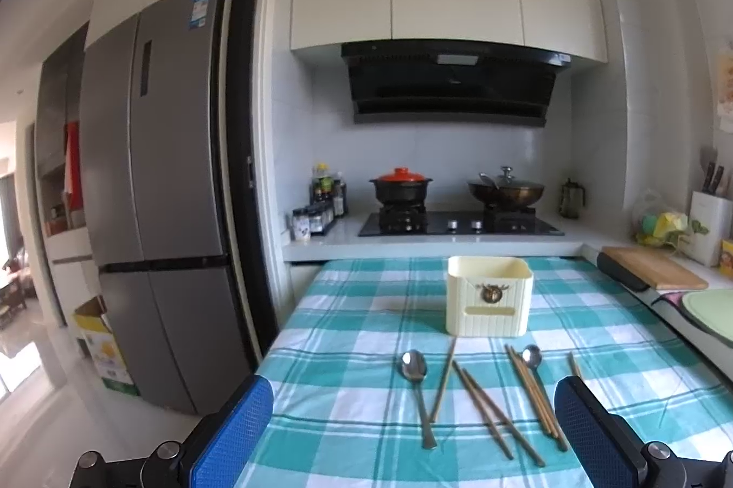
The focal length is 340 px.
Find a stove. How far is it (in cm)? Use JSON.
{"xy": [392, 221], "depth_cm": 127.3}
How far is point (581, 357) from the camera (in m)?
0.556
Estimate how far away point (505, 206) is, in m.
1.232
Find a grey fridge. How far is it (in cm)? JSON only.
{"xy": [185, 287], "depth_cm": 104.4}
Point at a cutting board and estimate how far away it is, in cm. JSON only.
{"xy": [654, 267], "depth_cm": 76.4}
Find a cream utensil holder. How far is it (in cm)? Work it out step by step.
Position in the image: (489, 289)
Endpoints: (447, 296), (531, 297)
Span in pixels = sqrt((531 - 447)**2 + (297 - 296)**2) = 84 px
Physical span ~ 15.8 cm
Distance from the camera = focal length * physical span / span in pixels = 340 * 15.8 / 84 = 64.0 cm
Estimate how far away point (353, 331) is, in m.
0.672
